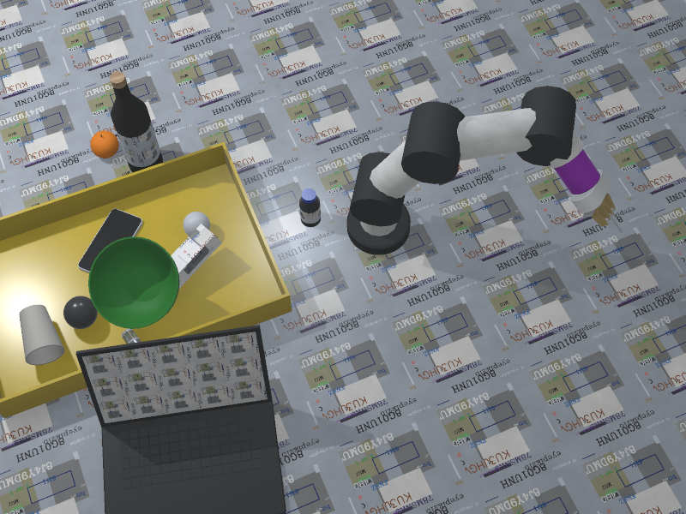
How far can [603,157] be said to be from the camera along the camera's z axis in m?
2.19

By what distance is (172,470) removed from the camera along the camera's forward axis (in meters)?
1.86

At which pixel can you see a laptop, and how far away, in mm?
(187,425), 1899 mm

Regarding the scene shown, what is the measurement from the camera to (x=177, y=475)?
185.2cm

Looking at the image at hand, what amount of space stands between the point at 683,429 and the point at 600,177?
510mm

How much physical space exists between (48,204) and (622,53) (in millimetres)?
1357

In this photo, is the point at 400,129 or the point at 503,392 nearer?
the point at 503,392

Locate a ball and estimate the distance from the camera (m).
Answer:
(80, 312), 1.957 m

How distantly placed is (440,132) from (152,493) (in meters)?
0.85

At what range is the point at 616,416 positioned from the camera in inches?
75.23

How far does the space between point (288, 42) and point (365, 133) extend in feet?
1.06

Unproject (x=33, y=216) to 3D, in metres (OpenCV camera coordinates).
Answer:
(-0.652, -0.086, 2.083)

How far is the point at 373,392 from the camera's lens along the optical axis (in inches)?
76.37

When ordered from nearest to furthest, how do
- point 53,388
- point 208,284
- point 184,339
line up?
point 184,339, point 53,388, point 208,284

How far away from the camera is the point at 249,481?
1847 mm

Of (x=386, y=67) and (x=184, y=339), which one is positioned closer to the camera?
(x=184, y=339)

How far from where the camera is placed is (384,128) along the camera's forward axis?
2.24 m

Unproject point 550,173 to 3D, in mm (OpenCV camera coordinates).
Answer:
(457, -184, 2177)

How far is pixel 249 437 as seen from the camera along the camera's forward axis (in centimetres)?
188.7
